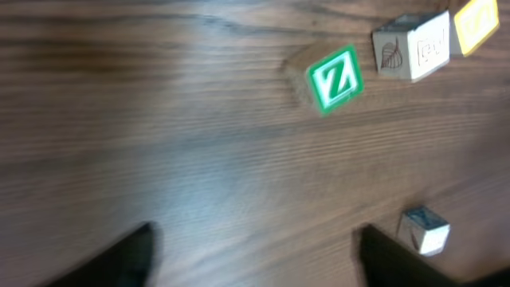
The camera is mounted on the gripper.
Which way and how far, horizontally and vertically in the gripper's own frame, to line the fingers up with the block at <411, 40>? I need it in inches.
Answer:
Right: 3.7 inches / up: 2.4 inches.
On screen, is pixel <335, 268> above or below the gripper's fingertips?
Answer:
Below.
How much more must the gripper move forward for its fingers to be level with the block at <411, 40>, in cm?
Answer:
9.5 centimetres.
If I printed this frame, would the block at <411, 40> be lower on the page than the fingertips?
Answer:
No.
